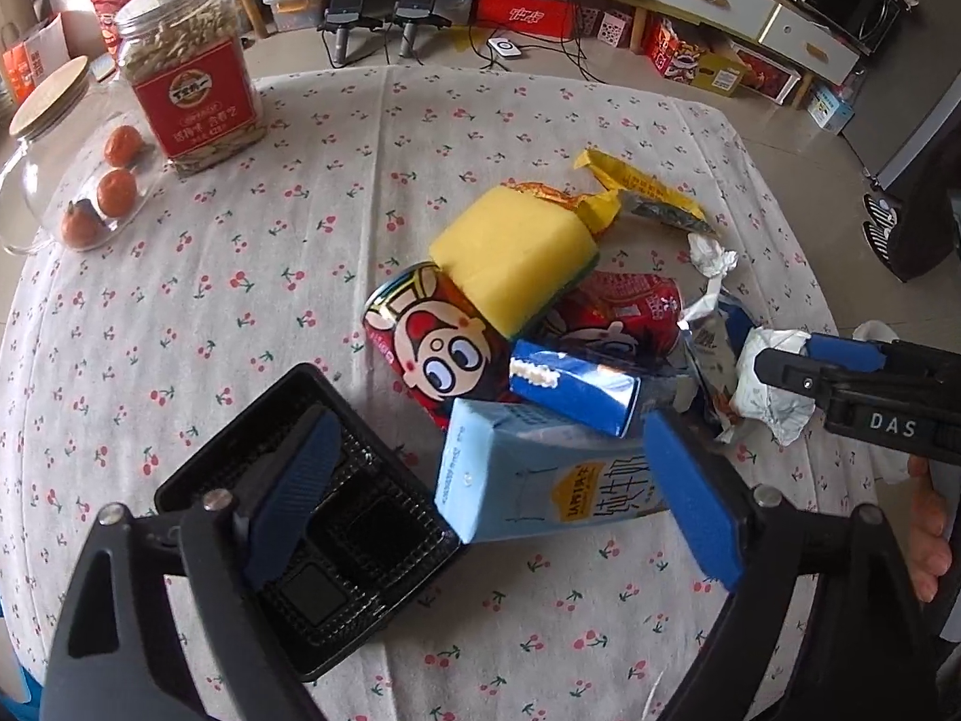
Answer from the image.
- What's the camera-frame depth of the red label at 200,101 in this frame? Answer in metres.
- 0.21 m.
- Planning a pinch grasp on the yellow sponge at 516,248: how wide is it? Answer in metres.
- 0.06 m.
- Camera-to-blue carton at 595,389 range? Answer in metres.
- 0.14 m.
